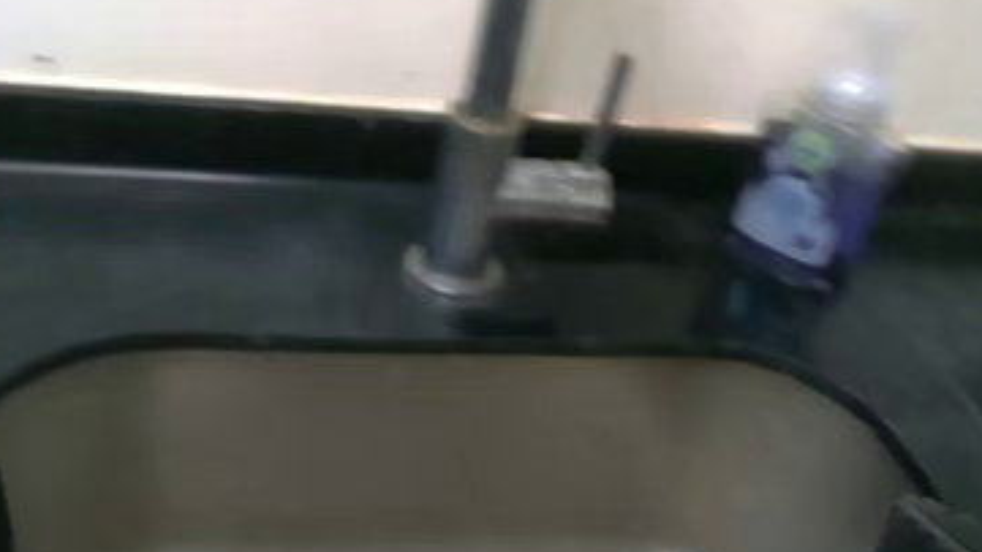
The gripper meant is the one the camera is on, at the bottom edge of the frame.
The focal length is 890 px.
Do I correct left or right to get aligned with the soap bottle? Answer: right
Still short of the soap bottle after the jaws advance 28 in straight ahead? (yes/no) Answer: No.
Relative to my fingertips, how far to the side is the steel sink basin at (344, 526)? (Unit: inches) Count left as positive. Answer: 2.3
How far should the end effector advance along its axis to be level with the steel sink basin? (Unit: inches) Answer: 11.2
